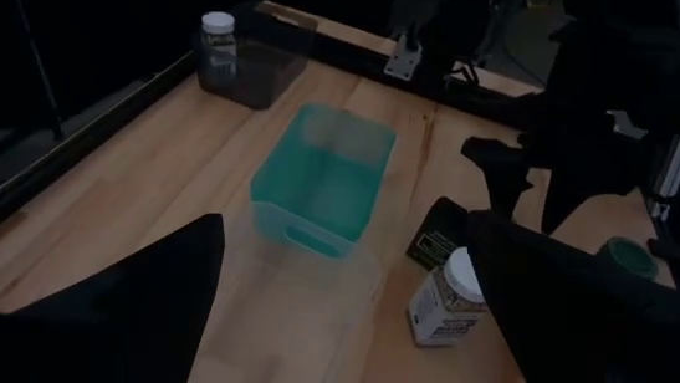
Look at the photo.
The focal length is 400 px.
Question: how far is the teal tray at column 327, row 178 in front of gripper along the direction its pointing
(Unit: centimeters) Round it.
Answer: 40cm

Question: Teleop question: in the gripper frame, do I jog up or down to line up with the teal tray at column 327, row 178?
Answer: down

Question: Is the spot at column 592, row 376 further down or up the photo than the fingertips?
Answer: down

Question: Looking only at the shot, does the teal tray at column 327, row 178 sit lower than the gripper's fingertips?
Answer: no

